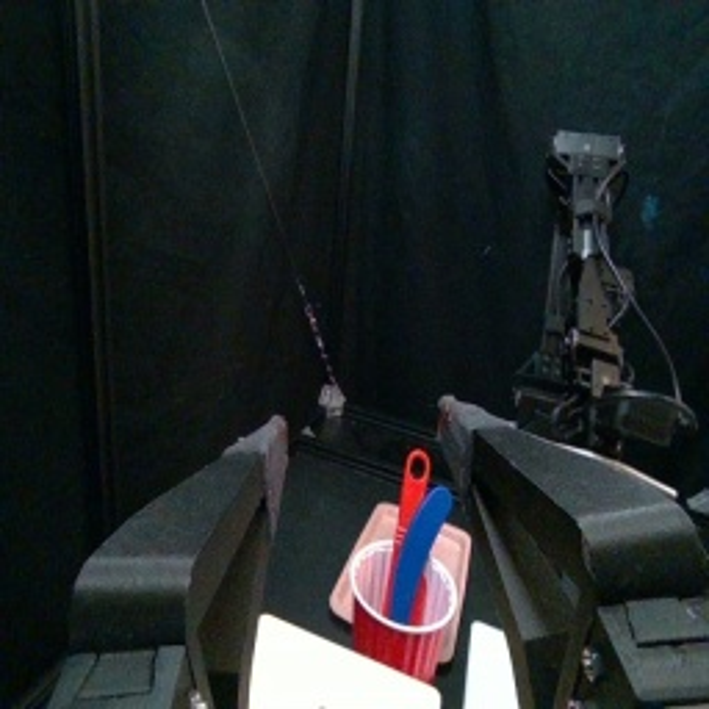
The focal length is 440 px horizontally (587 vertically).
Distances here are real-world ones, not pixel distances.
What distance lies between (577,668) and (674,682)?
1.8cm

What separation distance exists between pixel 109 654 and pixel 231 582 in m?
0.039

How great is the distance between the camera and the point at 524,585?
0.107 m

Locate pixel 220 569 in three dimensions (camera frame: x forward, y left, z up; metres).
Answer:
(0.085, 0.026, -0.032)

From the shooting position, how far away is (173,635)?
69 mm

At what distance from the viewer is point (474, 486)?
123 mm

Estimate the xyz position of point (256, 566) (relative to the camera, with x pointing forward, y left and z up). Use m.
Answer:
(0.114, 0.026, -0.042)

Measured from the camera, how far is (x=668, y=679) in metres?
0.063

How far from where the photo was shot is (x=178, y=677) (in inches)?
2.65

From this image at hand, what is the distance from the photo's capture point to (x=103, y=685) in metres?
0.067

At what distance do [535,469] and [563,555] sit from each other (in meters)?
0.017

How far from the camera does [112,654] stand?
69mm

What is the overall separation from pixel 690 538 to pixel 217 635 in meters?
0.098

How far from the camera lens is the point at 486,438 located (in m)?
0.111

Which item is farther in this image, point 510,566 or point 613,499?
point 510,566

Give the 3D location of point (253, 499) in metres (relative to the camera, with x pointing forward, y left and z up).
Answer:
(0.108, 0.025, -0.027)

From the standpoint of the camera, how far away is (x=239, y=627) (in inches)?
4.09

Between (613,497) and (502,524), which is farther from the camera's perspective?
(502,524)

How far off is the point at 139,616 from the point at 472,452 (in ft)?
0.275

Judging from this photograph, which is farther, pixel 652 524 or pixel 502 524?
pixel 502 524
